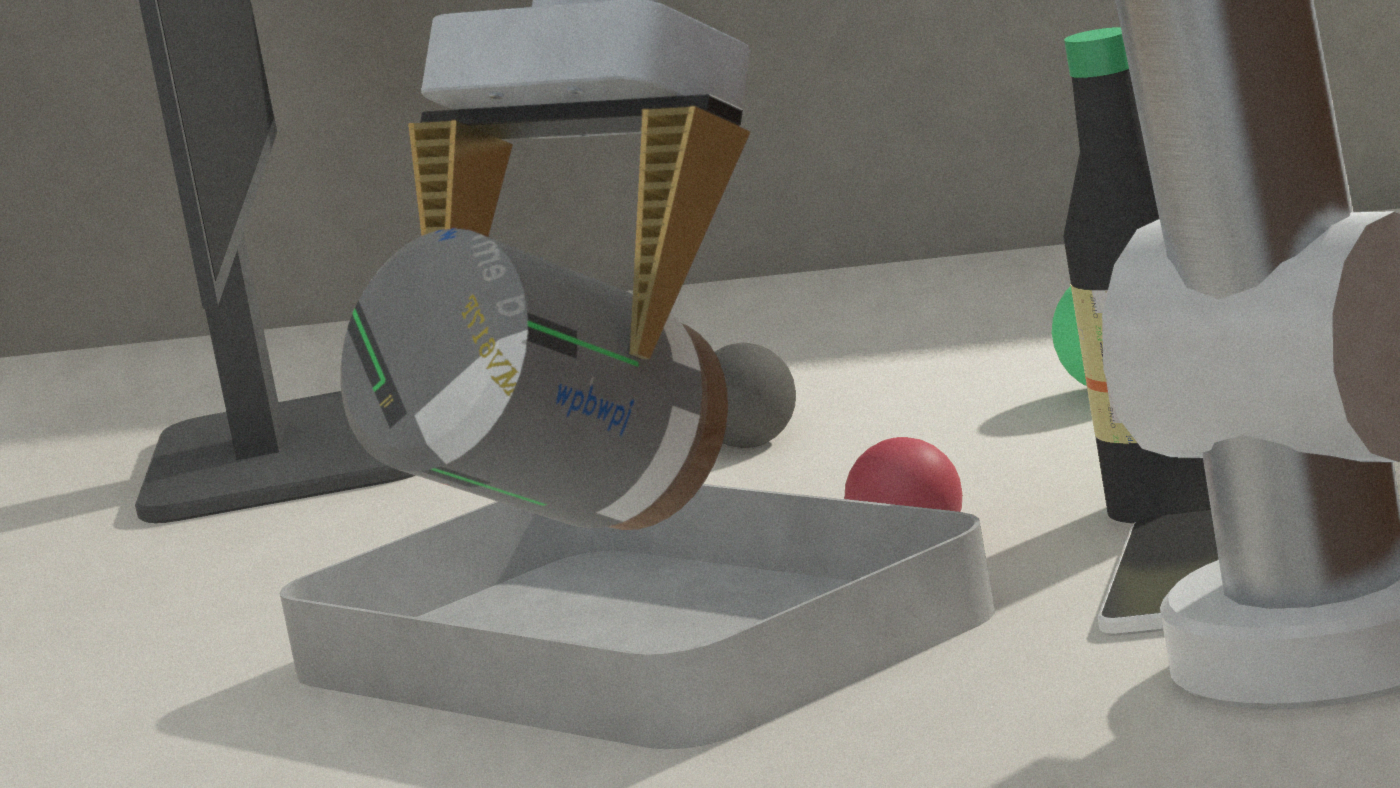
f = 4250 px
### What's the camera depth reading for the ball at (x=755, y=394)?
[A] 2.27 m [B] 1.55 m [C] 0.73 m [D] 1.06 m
A

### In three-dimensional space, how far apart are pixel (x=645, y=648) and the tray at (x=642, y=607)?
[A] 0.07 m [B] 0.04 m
A

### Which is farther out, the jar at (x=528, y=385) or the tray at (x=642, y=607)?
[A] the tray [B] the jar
A

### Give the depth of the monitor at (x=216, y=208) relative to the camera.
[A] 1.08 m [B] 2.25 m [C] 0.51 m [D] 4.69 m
B

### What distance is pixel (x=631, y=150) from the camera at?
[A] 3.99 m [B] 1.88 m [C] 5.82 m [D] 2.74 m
D

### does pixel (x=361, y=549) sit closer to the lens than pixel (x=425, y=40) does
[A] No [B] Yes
B

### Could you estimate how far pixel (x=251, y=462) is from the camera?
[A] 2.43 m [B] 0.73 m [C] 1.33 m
A

